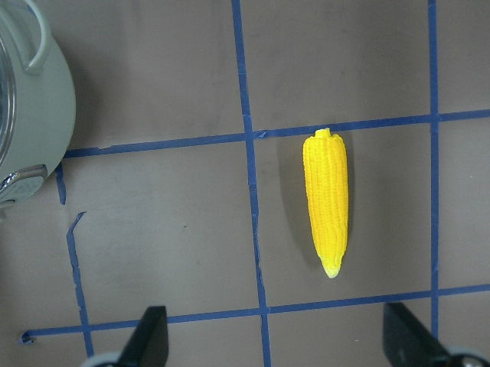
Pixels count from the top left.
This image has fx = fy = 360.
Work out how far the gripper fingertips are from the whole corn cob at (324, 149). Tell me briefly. The distance separating the whole corn cob at (324, 149) from the fingertips is 27.9 centimeters.
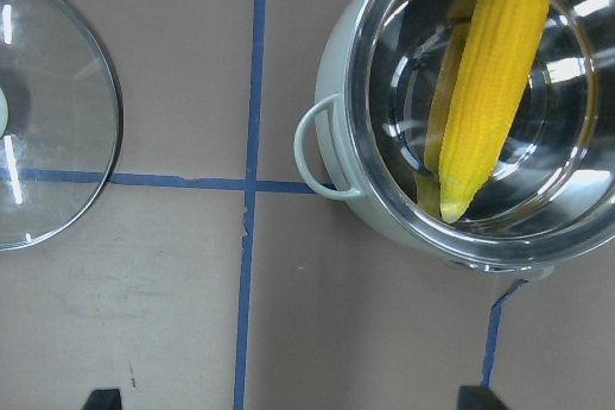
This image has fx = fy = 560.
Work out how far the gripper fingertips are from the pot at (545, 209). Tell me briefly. The distance separating the pot at (545, 209) from the fingertips is 35.5 centimeters.
